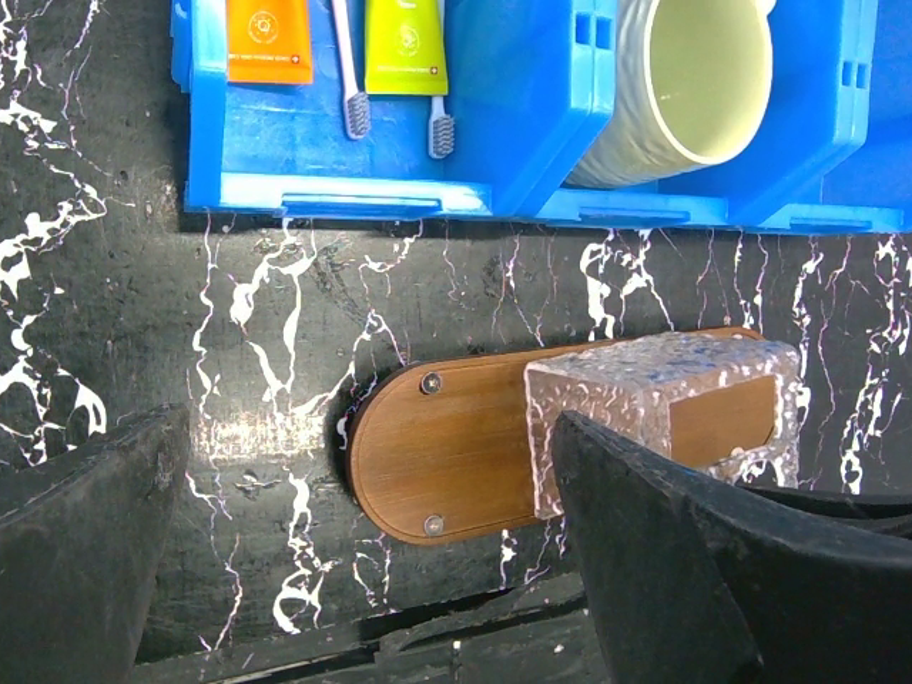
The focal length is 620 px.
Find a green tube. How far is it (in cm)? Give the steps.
Location: (403, 32)
Edges: (366, 47), (443, 47)
Size in the image = 443 − 366 = 77 px
True size ≈ 4.0 cm
Distance = focal length × true size / size in the image = 620 × 4.0 / 77 = 32.2 cm
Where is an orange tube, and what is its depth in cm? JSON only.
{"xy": [261, 49], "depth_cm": 28.9}
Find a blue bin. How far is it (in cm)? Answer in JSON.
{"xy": [852, 117], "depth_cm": 29.2}
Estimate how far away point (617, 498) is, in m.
0.110
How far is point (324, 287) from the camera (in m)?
0.328
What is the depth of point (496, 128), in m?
0.288
